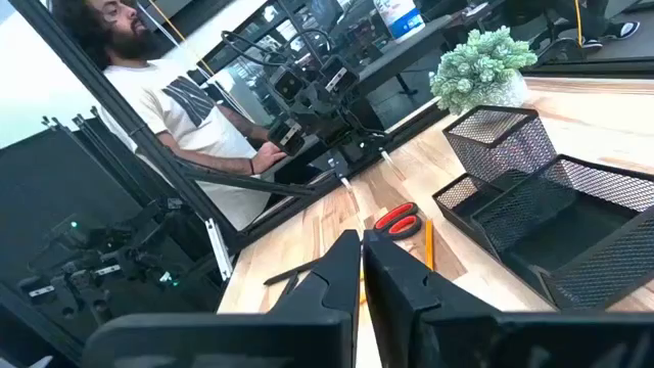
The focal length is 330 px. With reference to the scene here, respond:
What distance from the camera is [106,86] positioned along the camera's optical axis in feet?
2.15

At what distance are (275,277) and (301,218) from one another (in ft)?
0.59

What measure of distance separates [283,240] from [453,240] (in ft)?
1.18

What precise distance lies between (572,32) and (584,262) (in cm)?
318.2

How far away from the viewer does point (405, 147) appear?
65.8 cm

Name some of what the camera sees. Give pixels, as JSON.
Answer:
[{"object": "person", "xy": [168, 97]}]

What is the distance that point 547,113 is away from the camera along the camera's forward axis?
45.8 cm

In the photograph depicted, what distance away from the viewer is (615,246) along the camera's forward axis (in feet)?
0.73

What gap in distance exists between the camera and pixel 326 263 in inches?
3.10

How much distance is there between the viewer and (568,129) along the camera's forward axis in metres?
0.40

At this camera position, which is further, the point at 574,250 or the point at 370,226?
the point at 370,226

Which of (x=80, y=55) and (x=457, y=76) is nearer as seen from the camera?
(x=457, y=76)

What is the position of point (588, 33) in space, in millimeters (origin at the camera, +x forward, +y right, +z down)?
(2541, 1973, -1166)

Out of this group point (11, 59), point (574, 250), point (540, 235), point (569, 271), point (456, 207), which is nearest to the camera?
point (569, 271)

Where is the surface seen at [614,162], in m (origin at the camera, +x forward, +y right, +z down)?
(0.314, 0.269, -0.021)

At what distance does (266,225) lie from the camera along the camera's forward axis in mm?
745

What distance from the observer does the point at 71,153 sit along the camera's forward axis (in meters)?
1.39

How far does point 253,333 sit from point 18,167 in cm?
168.2
